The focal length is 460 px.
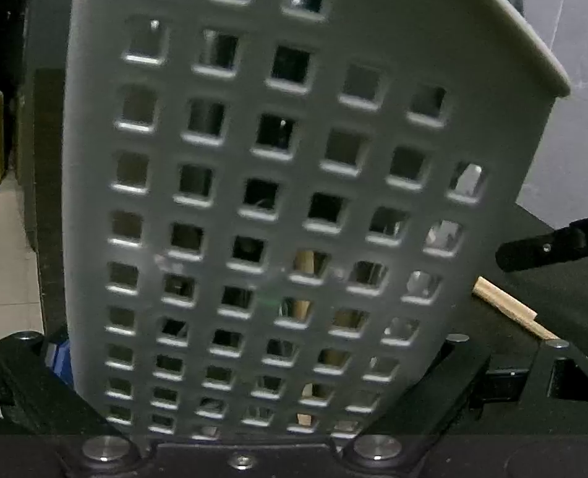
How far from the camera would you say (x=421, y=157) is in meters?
0.070

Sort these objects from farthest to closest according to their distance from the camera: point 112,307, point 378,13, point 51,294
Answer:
1. point 51,294
2. point 112,307
3. point 378,13

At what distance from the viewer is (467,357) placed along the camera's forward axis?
95 millimetres

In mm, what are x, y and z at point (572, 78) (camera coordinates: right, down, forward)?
(312, -167, 421)

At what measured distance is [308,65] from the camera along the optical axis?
61 mm

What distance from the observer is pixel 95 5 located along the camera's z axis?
0.182 feet

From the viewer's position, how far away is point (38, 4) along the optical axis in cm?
94.0

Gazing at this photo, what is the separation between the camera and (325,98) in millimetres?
63

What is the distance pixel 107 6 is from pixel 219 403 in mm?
80

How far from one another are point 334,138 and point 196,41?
0.98 inches

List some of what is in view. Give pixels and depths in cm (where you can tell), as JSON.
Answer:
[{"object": "chopstick", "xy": [546, 333]}, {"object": "grey perforated utensil holder", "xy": [287, 122], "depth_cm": 6.8}]

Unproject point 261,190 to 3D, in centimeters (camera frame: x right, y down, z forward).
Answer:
(-0.5, -0.8, 7.3)

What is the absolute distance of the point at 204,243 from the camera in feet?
0.244

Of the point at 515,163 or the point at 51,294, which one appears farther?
the point at 51,294

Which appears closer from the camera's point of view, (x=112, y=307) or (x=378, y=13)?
(x=378, y=13)

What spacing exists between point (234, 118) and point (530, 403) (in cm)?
7.1

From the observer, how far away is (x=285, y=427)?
9.6 centimetres
